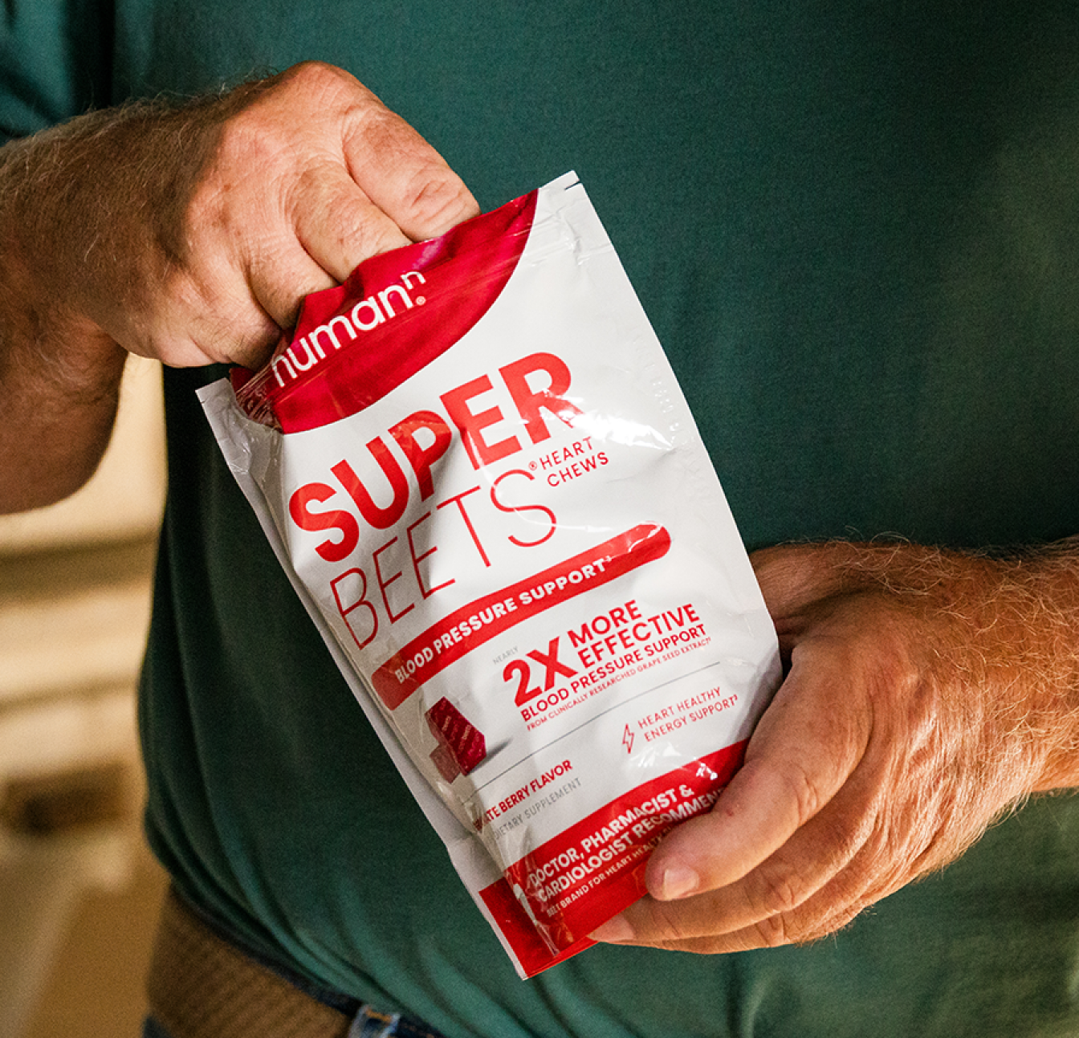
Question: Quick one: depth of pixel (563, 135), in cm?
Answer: 52.9 cm

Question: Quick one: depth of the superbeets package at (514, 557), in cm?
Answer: 41.7 cm

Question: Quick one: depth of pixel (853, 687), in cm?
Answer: 43.6 cm

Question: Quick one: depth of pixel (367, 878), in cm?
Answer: 56.8 cm

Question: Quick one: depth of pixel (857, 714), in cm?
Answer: 43.3 cm

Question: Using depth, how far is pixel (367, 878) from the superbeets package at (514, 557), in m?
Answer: 0.213 m

